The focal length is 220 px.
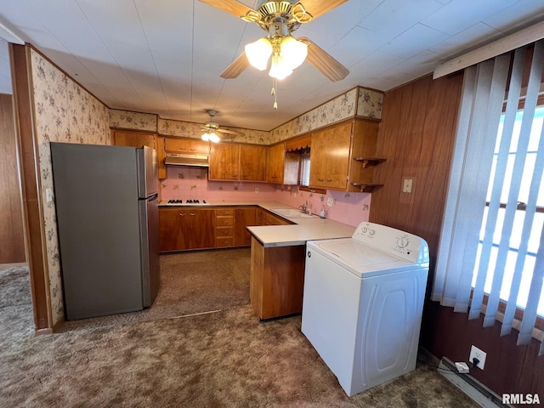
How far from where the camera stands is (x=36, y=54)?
5.70 ft

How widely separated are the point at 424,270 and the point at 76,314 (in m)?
3.06

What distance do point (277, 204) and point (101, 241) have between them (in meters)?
3.00

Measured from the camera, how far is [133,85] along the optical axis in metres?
2.43

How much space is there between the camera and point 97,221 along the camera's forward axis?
210cm

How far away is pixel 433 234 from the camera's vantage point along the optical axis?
182 cm

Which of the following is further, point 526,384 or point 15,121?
point 15,121

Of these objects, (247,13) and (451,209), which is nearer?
(247,13)

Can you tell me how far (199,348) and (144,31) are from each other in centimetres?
238

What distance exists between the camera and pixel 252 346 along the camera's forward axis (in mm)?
1878

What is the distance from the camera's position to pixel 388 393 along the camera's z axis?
4.98 feet

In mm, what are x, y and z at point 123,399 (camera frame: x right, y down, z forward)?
(-936, 1231, 1407)

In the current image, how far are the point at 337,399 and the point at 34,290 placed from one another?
251 centimetres

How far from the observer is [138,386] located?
4.91 ft

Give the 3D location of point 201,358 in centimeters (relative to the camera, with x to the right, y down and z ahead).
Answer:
(-55, 120, 174)

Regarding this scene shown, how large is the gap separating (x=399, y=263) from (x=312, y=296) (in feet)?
2.40

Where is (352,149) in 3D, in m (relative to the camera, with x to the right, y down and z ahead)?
(0.83, -0.57, 2.31)

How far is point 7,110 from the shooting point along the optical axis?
3.10m

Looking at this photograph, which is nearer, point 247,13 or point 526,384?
point 247,13

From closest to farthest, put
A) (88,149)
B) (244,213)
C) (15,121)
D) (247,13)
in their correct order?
(247,13) → (15,121) → (88,149) → (244,213)

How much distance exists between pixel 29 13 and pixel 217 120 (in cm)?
256

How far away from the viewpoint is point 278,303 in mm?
2219

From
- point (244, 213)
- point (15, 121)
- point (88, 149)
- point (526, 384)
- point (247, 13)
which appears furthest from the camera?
point (244, 213)
